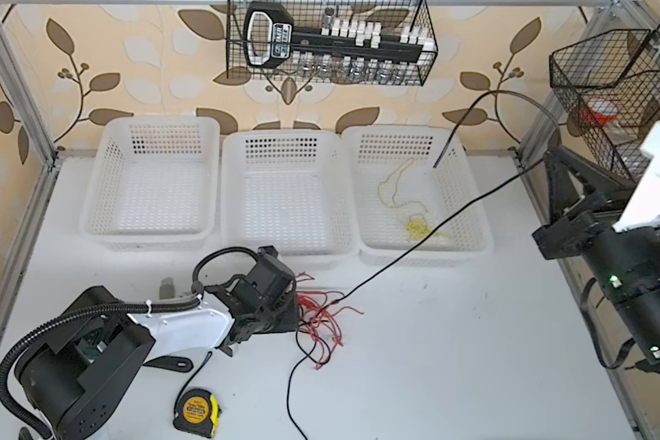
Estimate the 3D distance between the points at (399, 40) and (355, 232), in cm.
35.0
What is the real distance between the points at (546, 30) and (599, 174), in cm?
70.4
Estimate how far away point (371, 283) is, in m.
0.762
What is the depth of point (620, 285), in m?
0.407
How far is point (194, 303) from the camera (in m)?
0.607
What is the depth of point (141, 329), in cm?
49.9
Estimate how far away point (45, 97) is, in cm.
114.4
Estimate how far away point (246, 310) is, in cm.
68.9
